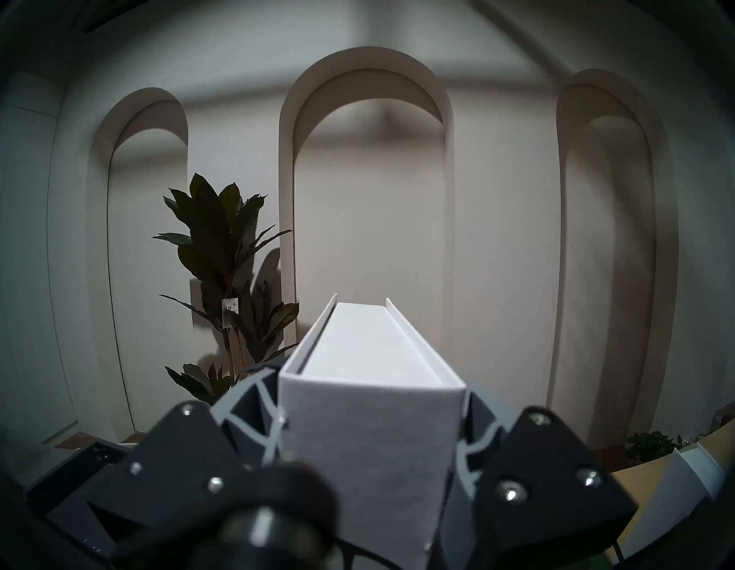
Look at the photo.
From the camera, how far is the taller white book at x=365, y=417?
7.8 centimetres
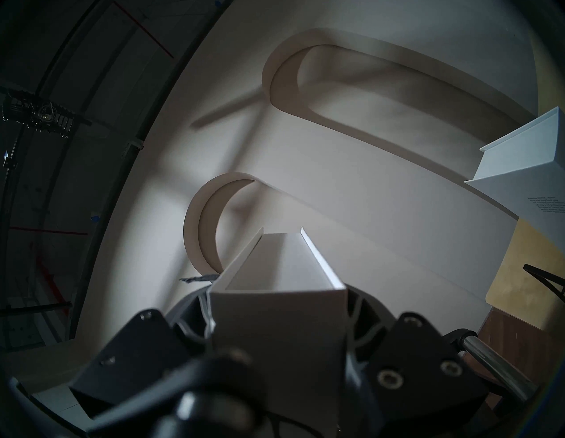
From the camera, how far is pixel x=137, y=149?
181.8 centimetres
